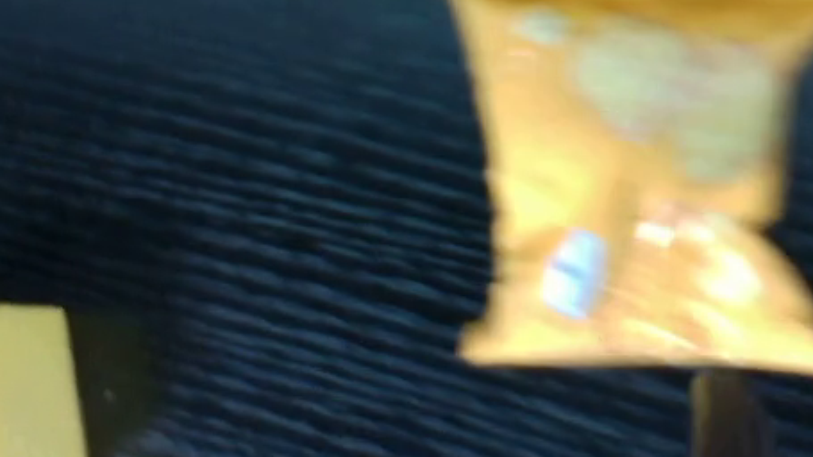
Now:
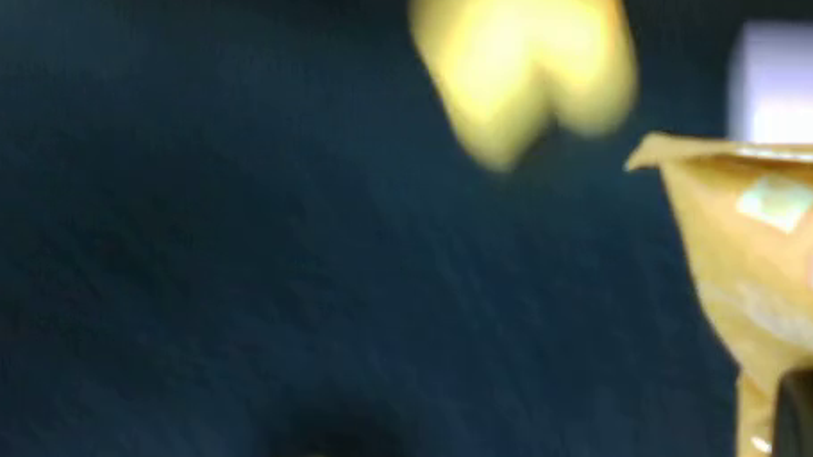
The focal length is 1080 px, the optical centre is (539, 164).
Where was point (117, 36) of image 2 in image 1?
out of view
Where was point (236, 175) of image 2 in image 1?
out of view
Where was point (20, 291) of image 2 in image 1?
out of view
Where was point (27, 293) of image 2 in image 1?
out of view
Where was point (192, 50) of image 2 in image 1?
out of view
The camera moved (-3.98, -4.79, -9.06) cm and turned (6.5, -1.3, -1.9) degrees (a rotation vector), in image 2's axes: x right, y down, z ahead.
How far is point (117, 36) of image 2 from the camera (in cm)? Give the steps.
In image 1: out of view, so can't triangulate
Estimated depth ≈ 35.6 cm
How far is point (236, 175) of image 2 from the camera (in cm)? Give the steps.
In image 1: out of view, so can't triangulate
Estimated depth ≈ 34.2 cm
